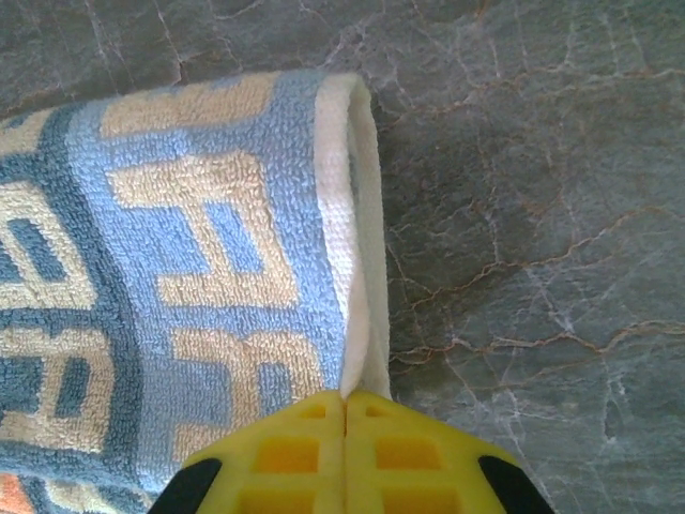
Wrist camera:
Measured from the camera, the surface at 56,76 is 12.2 centimeters away.
From the look of it, the surface at 339,260 is 8.4 centimeters from the camera.
The surface at 566,45 lies at roughly 8.7 centimeters from the camera.
